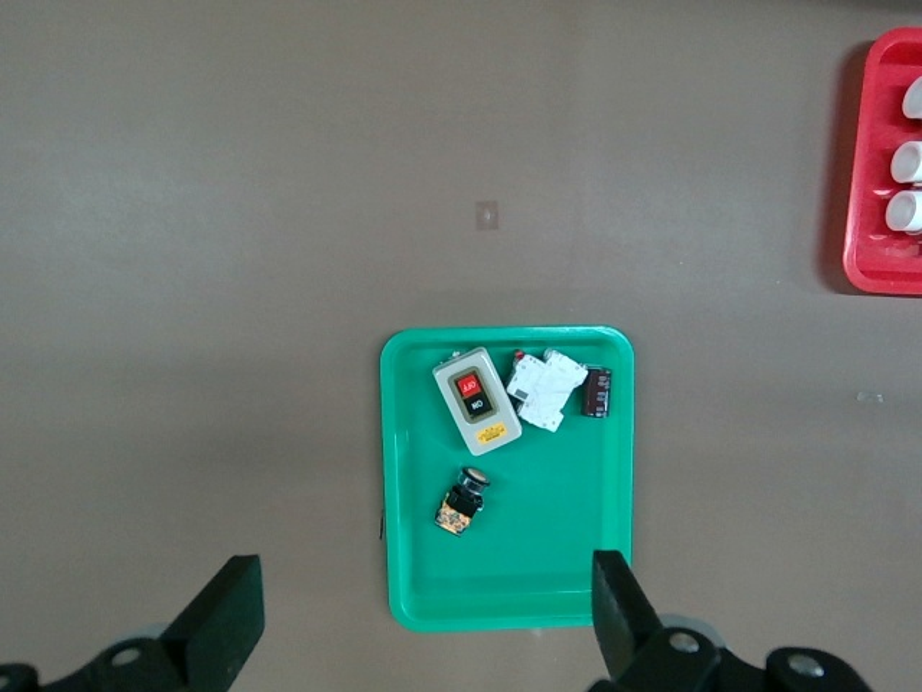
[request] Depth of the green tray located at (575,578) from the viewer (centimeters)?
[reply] 63.3
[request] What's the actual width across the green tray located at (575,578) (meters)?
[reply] 0.266
